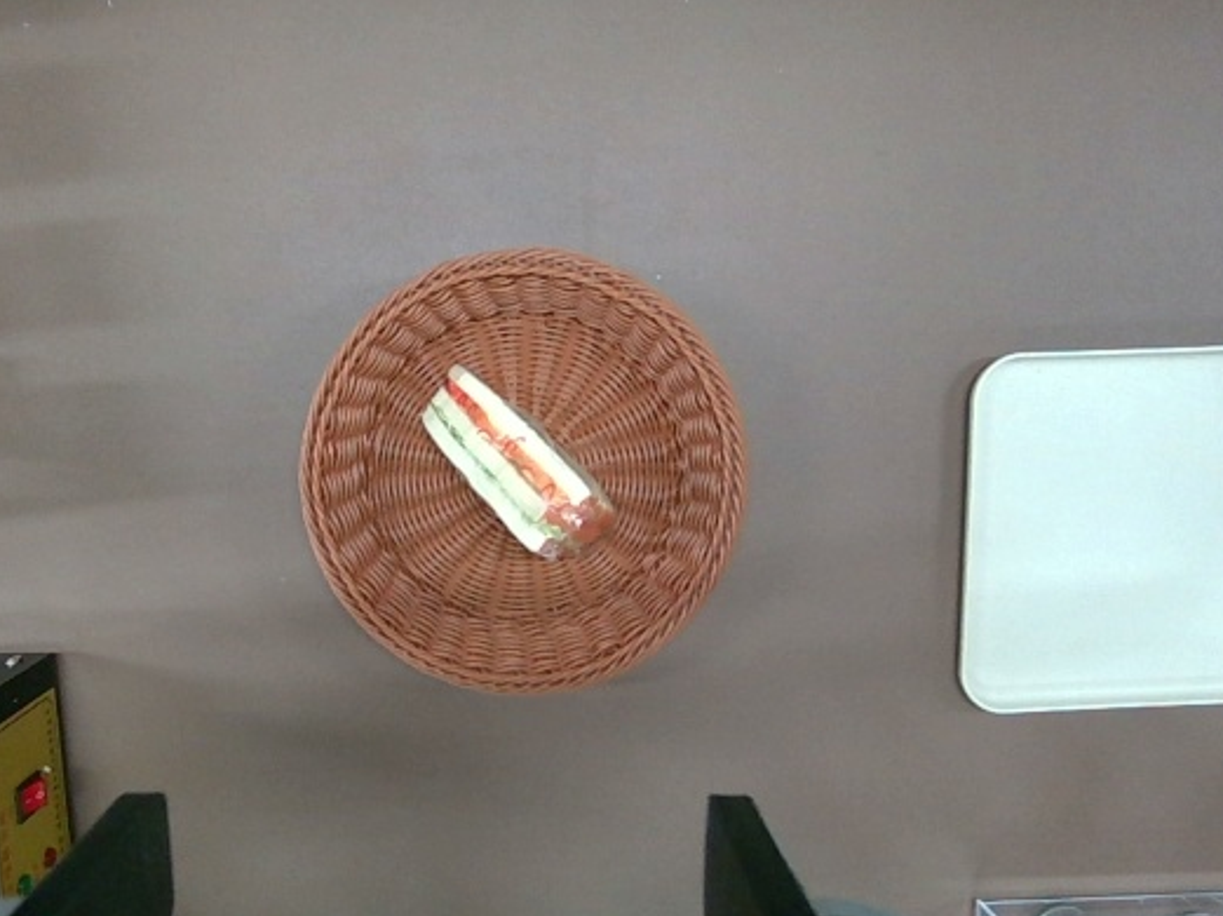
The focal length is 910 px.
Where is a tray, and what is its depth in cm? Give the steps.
Pixel: (1109, 581)
Edges: (1109, 353), (1109, 705)
Size in pixels = 705 - 353 = 352 px
Real size ~ 25.2 cm
Depth = focal length * real size / size in pixels = 910 * 25.2 / 352 = 65.1 cm
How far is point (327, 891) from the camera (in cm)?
67.0
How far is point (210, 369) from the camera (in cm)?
61.1
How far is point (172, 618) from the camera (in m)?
0.639
